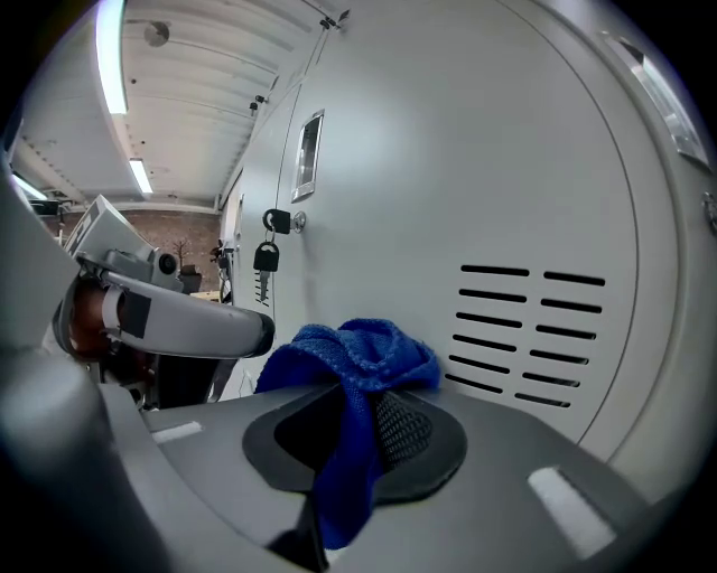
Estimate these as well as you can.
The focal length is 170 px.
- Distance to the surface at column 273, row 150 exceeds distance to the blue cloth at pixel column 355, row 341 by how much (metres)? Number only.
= 0.112
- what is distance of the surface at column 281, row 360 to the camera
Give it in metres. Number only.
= 0.095
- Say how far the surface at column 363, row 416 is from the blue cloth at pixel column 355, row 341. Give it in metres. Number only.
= 0.044
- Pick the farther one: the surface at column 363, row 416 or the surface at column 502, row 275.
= surface at column 363, row 416
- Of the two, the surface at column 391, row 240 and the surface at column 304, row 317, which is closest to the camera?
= surface at column 391, row 240
